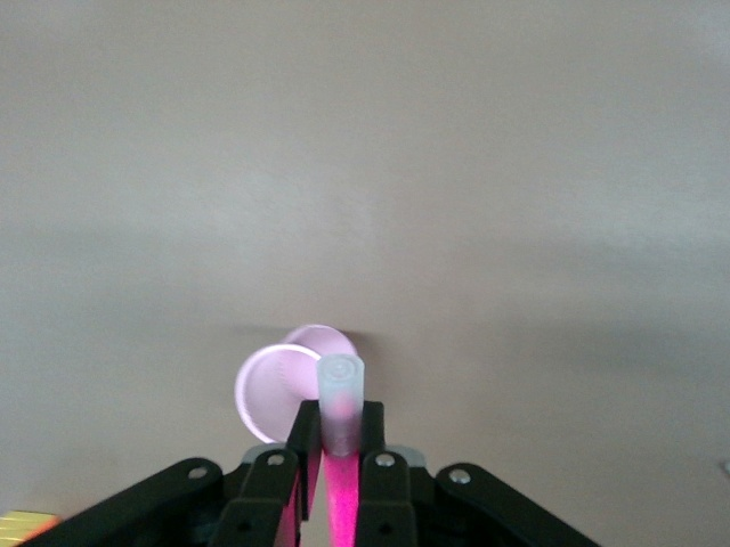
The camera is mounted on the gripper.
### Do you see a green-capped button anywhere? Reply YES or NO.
NO.

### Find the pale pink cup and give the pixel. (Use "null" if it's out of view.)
(x=276, y=389)

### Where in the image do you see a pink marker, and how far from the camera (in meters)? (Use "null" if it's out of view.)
(x=342, y=393), 0.141 metres

